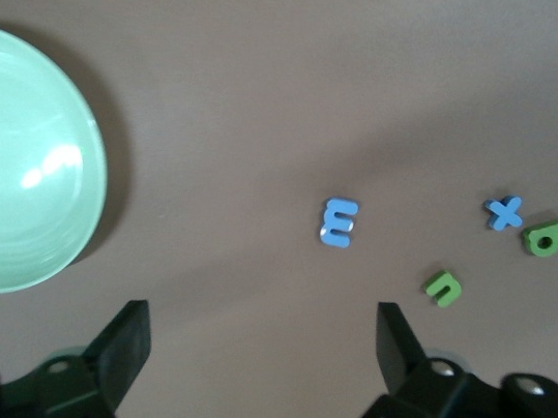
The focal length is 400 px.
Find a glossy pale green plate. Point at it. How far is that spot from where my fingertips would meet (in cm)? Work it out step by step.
Where the fingertips would meet: pixel (262, 325), depth: about 16.4 cm
Glossy pale green plate: pixel (30, 174), depth: about 30.8 cm
Forward = object depth - fingertip depth = 30.8 - 16.4 = 14.4 cm
Right of the fingertips: about -18.9 cm
Down from the fingertips: about -6.2 cm
Distance = sqrt(forward^2 + right^2 + down^2) = sqrt(14.4^2 + (-18.9)^2 + (-6.2)^2) = 24.6 cm
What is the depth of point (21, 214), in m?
0.315
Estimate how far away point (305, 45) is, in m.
0.291
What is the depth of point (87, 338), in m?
0.340
